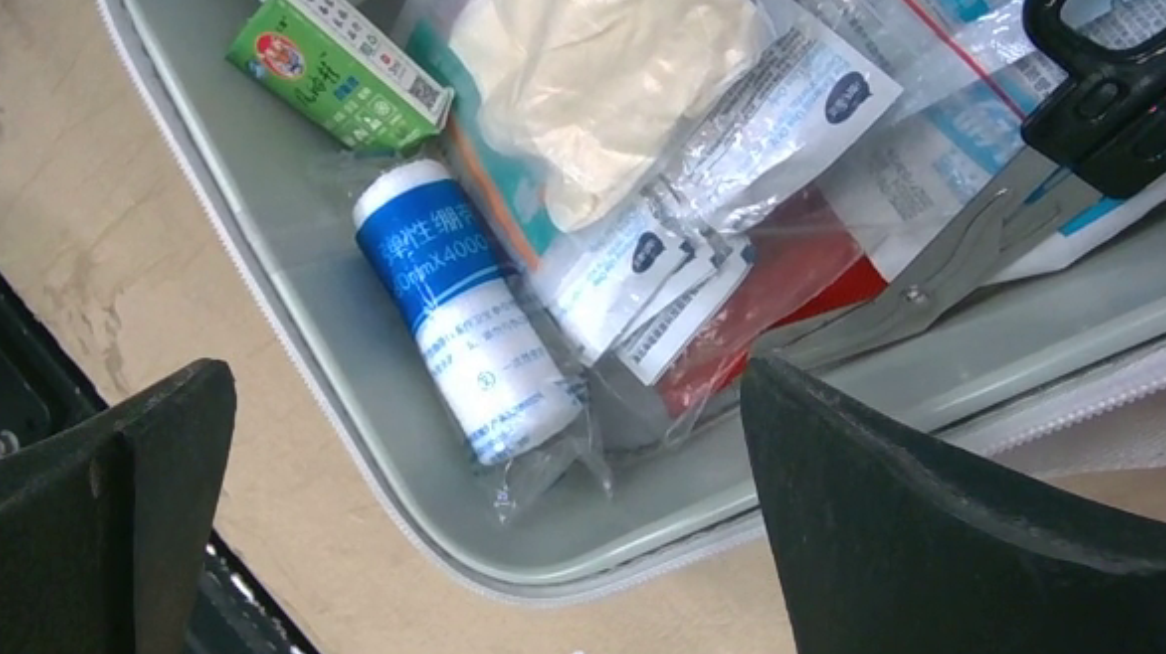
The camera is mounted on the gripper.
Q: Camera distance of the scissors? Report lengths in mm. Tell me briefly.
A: Depth: 168 mm.
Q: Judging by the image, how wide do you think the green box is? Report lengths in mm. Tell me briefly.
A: Approximately 31 mm.
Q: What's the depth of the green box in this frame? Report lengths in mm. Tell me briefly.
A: Looks like 233 mm.
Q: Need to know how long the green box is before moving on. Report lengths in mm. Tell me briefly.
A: About 55 mm, I think.
